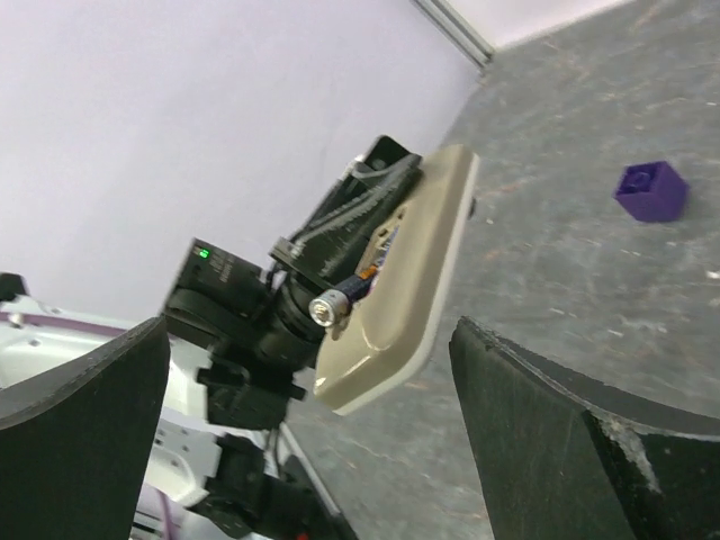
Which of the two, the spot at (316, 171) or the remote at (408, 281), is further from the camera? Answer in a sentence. That's the spot at (316, 171).
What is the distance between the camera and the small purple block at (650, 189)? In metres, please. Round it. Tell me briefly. Looks like 0.41 metres.
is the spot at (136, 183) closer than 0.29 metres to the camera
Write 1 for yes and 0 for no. 0
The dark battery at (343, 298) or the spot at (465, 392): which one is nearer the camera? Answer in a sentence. Pretty sure it's the spot at (465, 392).
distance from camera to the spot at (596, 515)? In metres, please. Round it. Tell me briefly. 0.08 metres, roughly.
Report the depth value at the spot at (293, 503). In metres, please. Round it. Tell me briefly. Approximately 0.54 metres.
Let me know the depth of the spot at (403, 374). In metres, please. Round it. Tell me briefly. About 0.14 metres from the camera.
